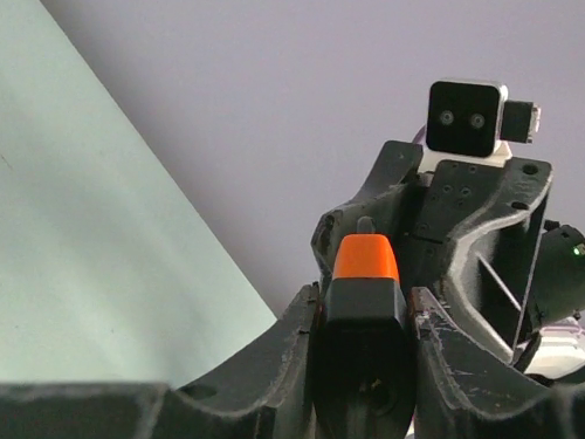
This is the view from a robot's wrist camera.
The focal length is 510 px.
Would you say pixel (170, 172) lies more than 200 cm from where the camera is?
no

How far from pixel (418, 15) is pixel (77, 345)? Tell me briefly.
As the crow flies, pixel (77, 345) to pixel (418, 15) is 58.9 cm.

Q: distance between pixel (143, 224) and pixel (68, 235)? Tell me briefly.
From pixel (143, 224) to pixel (68, 235) it is 12.1 cm.

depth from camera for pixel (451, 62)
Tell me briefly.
Seen from the camera, pixel (451, 62) lies at a depth of 69.7 cm.

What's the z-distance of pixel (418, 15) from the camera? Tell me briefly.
From the lens, pixel (418, 15) is about 69.9 cm away.

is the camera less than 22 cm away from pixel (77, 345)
no

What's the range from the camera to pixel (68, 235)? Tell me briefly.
Along the camera's viewing axis, pixel (68, 235) is 60.0 cm out.

